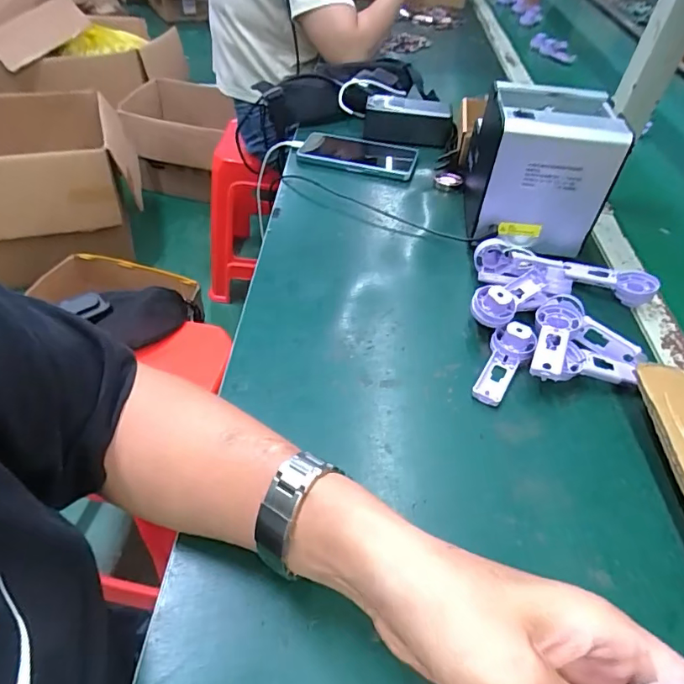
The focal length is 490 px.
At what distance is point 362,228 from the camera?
609 millimetres

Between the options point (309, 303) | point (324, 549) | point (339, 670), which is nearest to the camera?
point (324, 549)

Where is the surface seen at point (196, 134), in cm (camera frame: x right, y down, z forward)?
(-47.6, -67.7, 160.4)

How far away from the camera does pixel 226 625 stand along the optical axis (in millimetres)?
295

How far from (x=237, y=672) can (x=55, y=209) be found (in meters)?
1.379

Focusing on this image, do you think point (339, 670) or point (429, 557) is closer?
point (429, 557)

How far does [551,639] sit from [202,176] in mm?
1777

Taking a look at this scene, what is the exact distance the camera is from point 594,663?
196 mm

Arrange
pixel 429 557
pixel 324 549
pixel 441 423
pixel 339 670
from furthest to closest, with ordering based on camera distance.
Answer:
pixel 441 423 → pixel 339 670 → pixel 324 549 → pixel 429 557

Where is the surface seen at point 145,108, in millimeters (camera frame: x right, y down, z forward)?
(-731, -869, 1830)

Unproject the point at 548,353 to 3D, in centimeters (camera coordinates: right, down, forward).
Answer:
(18.1, 1.0, 43.1)

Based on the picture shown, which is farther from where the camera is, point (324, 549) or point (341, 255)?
point (341, 255)

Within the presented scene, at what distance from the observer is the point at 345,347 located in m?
0.459

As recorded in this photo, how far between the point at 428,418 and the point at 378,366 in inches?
2.62

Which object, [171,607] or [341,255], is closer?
[171,607]

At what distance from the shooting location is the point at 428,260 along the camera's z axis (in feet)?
1.885

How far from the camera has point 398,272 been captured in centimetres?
55.3

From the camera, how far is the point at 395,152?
0.786 m

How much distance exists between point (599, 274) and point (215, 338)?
0.569m

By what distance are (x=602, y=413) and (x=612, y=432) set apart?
1.9 cm

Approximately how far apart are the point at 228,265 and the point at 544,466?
1.262 m

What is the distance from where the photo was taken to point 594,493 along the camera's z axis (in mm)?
371

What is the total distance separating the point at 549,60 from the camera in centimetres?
138.7
